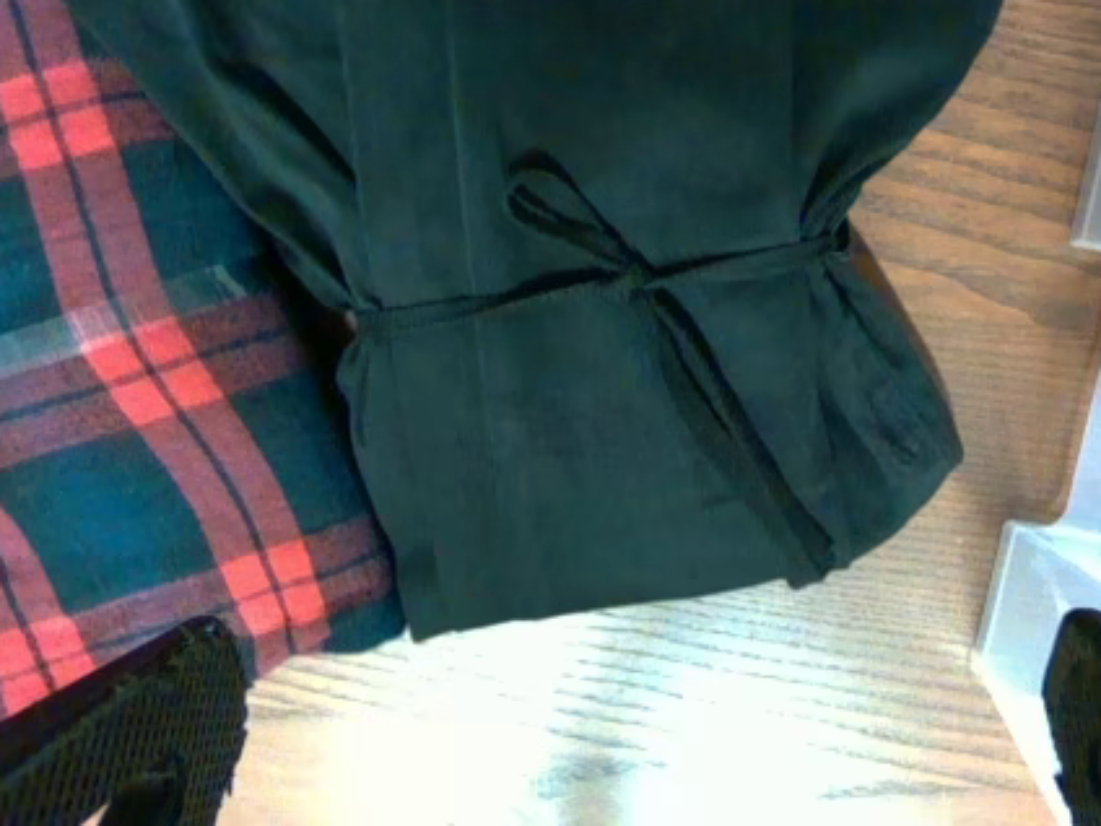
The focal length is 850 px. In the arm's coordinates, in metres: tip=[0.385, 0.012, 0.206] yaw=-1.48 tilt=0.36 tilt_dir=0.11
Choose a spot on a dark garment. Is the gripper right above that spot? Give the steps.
Dark garment: at (549, 100)
Going straight down, the gripper lands at: (626, 417)
Error right in the picture ≈ -0.024 m
Error up in the picture ≈ 0.095 m
Picture right, in the arm's axes = (cos(yaw), sin(yaw)) = (cos(-1.48), sin(-1.48)) = (0.091, -0.996)
Picture up, in the arm's axes = (-sin(yaw), cos(yaw)) = (0.996, 0.091)
Move = error right · picture right + error up · picture up = -0.024 · (0.091, -0.996) + 0.095 · (0.996, 0.091) = (0.092, 0.033) m
New position = tip + move = (0.385, 0.012) + (0.092, 0.033) = (0.477, 0.045) m
Distance to move = √(0.092² + 0.033²) = 0.098 m
Lined up (within 0.02 m)? 0.098 ≥ 0.02, so no
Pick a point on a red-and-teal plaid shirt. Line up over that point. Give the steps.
Red-and-teal plaid shirt: at (45, 307)
Going straight down, the gripper lands at: (626, 417)
Error right in the picture ≈ -0.173 m
Error up in the picture ≈ 0.032 m
Picture right, in the arm's axes = (cos(yaw), sin(yaw)) = (cos(-1.48), sin(-1.48)) = (0.091, -0.996)
Picture up, in the arm's axes = (-sin(yaw), cos(yaw)) = (0.996, 0.091)
Move = error right · picture right + error up · picture up = -0.173 · (0.091, -0.996) + 0.032 · (0.996, 0.091) = (0.016, 0.175) m
New position = tip + move = (0.385, 0.012) + (0.016, 0.175) = (0.401, 0.187) m
Distance to move = √(0.016² + 0.175²) = 0.176 m
Already lined up (within 0.02 m)? 0.176 ≥ 0.02, so no
